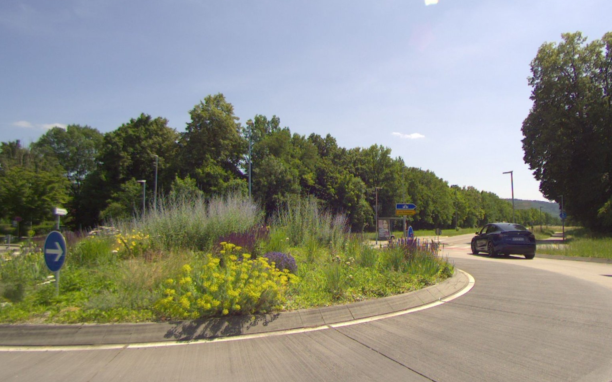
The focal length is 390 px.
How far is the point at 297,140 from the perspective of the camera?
61620 millimetres

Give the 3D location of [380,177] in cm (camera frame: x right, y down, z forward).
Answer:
(1342, -233, 6945)

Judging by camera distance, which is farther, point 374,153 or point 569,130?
point 374,153

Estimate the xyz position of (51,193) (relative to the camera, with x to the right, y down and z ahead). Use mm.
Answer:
(-30203, 377, 49589)

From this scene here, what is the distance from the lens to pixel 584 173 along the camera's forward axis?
39.9 m

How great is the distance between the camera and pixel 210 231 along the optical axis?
9610mm

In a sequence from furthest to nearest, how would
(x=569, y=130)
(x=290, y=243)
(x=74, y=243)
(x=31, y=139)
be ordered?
(x=31, y=139) > (x=569, y=130) > (x=290, y=243) > (x=74, y=243)

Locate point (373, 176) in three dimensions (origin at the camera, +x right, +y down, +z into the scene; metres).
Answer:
(12.46, -2.65, 71.71)

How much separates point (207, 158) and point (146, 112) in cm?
1670

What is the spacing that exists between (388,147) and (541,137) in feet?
113

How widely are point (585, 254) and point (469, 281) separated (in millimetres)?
11189

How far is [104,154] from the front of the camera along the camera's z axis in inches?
2185

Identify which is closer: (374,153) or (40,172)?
(40,172)

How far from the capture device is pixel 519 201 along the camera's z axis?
25118 millimetres

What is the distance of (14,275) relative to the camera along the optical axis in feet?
20.2

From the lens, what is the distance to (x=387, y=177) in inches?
2635

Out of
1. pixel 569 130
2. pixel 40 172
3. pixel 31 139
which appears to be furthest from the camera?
pixel 31 139

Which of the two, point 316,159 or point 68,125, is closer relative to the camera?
point 316,159

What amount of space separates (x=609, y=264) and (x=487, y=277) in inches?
302

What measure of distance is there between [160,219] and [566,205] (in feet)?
159

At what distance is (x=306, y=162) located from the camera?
56137 millimetres

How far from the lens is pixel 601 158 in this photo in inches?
1576

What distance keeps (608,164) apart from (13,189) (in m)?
65.8
